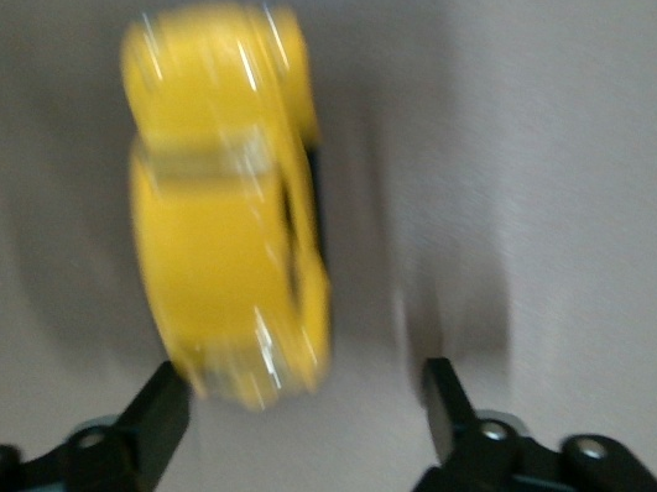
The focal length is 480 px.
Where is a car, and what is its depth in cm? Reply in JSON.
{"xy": [217, 83], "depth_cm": 10.5}
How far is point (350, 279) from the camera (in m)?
0.14
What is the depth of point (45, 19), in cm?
13.6
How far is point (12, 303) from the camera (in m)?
0.15
